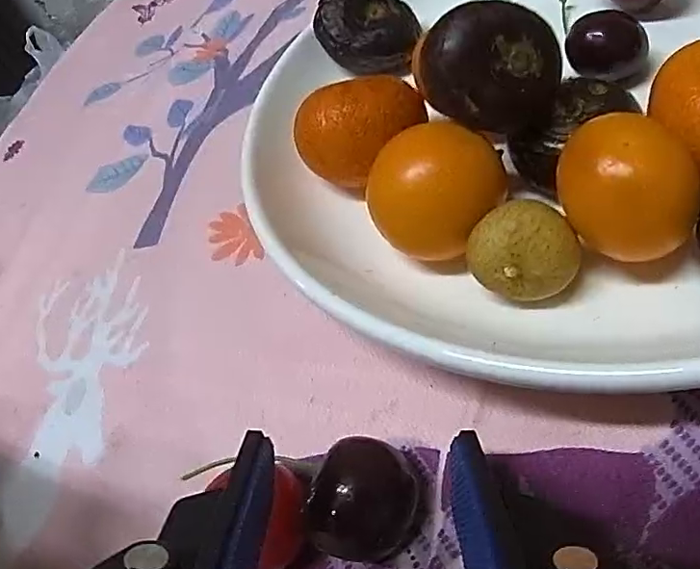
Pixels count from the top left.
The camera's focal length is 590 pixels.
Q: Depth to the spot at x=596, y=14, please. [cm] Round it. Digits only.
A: 17
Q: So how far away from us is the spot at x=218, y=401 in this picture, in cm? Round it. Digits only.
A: 19
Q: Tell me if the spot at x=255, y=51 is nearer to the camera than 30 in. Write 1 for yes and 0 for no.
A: 1
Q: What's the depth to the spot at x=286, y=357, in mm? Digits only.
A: 183
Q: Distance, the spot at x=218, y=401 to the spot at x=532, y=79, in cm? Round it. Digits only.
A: 14
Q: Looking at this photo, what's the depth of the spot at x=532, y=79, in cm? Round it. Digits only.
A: 14
